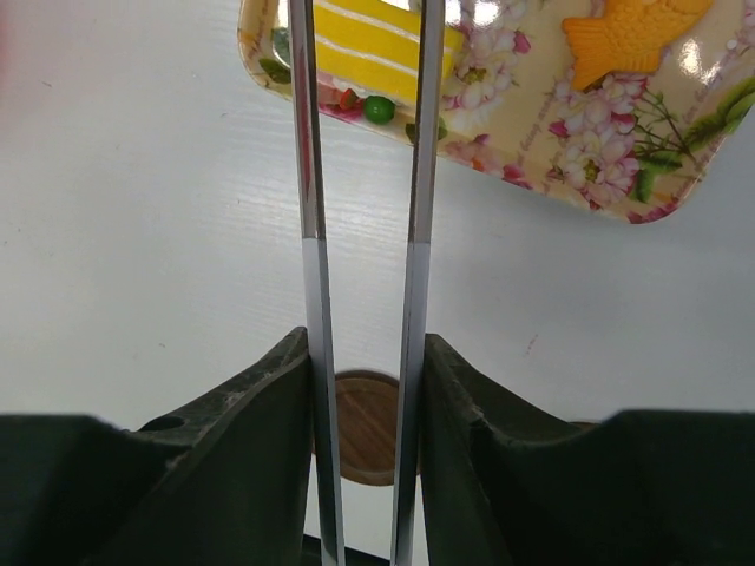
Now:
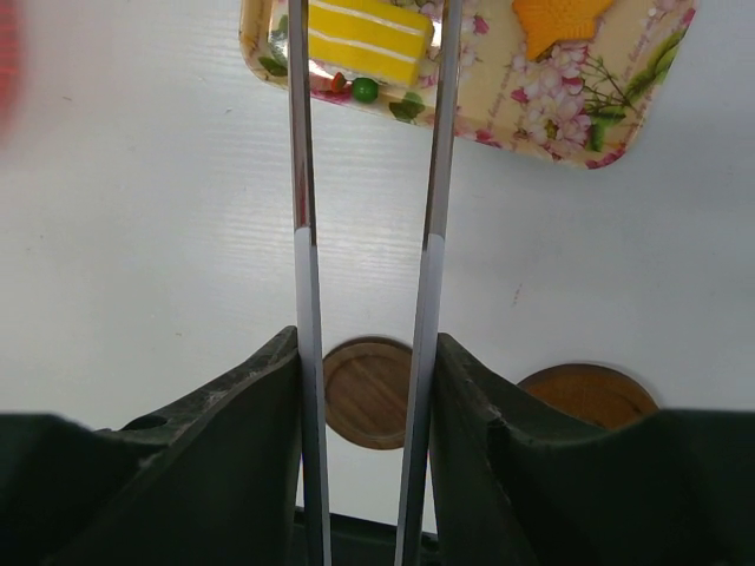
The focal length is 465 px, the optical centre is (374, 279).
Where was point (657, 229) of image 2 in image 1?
[700, 292]
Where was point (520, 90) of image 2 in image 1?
[560, 122]
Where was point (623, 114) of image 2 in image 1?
[679, 163]
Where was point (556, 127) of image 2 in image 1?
[597, 169]
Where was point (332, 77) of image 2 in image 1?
[341, 90]
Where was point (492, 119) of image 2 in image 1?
[524, 153]
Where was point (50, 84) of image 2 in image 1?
[27, 66]
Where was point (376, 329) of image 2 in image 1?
[372, 363]
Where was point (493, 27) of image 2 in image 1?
[536, 47]
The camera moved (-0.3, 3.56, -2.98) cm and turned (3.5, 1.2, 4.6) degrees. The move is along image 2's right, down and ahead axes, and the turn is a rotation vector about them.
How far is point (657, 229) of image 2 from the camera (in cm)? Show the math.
In image 1: (700, 292)
Lens distortion: small
With the camera's turn undone = (700, 292) rotated by (-3.5, -1.2, -4.6) degrees = (687, 295)
Shift in y = 295 − 229 = 66 px
Pixels from centre = 295 − 279 = 16 px
Depth = (focal length × move down − pixels from centre × move ahead) ÷ shift = (465 × 3.56 − 16 × (-2.98)) ÷ 66 = (1655.4 − (-47.68)) ÷ 66 = 1703.08 ÷ 66 = 25.8 cm
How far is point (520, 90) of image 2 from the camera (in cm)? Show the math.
In image 1: (560, 122)
Lens distortion: small
With the camera's turn undone = (560, 122) rotated by (-3.5, -1.2, -4.6) degrees = (534, 141)
Shift in y = 141 − 90 = 51 px
Pixels from centre = 141 − 279 = -138 px
Depth = (focal length × move down − pixels from centre × move ahead) ÷ shift = (465 × 3.56 − (-138) × (-2.98)) ÷ 51 = (1655.4 − 411.24) ÷ 51 = 1244.16 ÷ 51 = 24.4 cm
